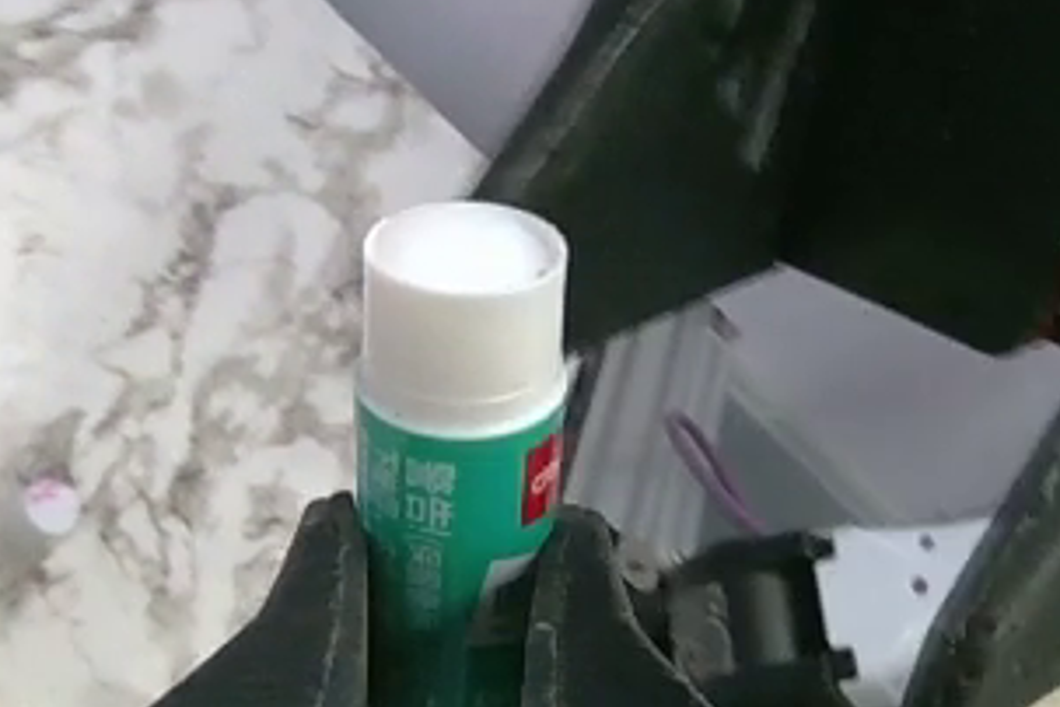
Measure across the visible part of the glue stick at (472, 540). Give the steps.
Real size ≈ 1.6 cm
Opposite edges: (365, 534), (540, 544)
Size in the image = √((540 - 365)² + (544 - 534)²) = 175 px
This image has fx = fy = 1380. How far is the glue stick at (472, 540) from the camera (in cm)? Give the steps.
Depth = focal length · real size / size in the image = 1380 · 1.6 / 175 = 12.6 cm
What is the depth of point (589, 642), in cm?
10.3
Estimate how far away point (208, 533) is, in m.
0.525
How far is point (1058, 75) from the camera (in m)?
0.167
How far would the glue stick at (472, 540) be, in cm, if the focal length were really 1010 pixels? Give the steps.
Depth = focal length · real size / size in the image = 1010 · 1.6 / 175 = 9.2 cm
